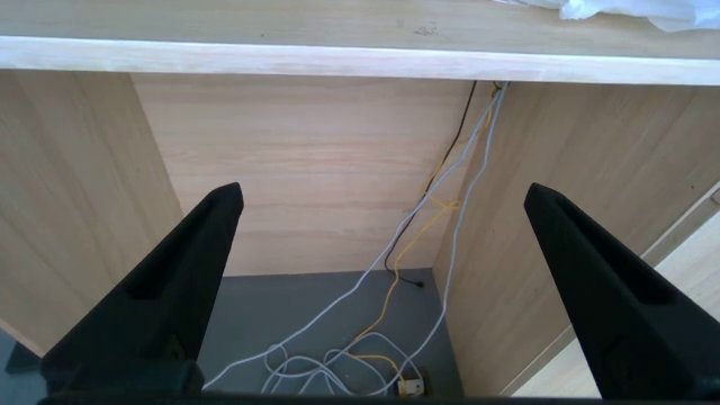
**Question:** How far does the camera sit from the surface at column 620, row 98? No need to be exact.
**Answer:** Around 50 cm.

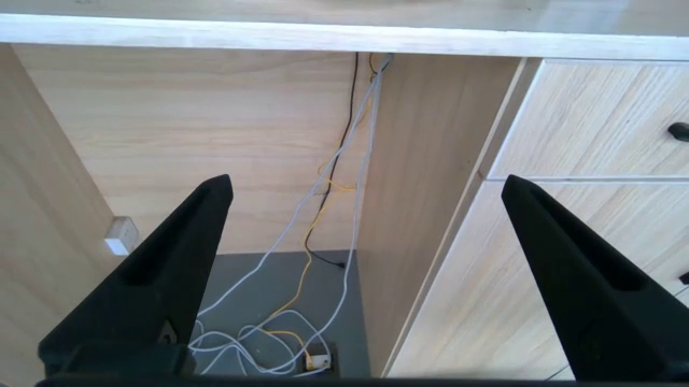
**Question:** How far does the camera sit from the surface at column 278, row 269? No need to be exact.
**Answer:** Around 117 cm.

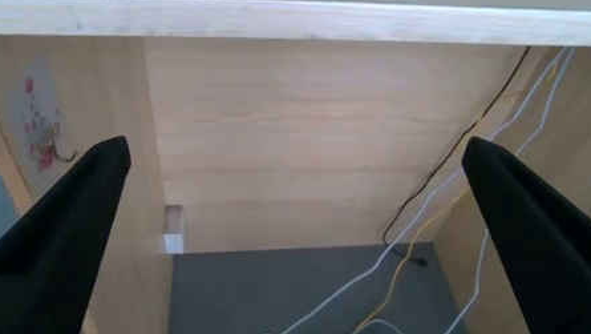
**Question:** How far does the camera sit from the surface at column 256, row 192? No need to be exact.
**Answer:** Around 101 cm.

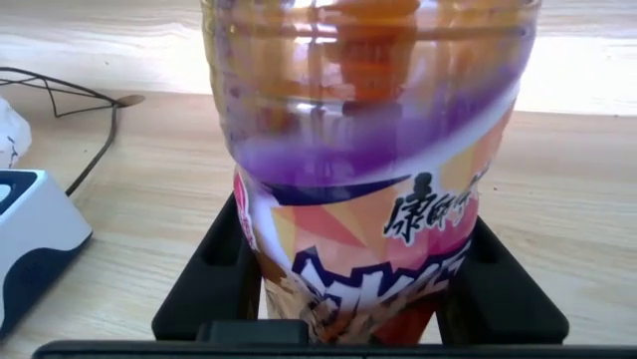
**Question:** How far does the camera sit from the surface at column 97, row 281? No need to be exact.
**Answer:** Around 24 cm.

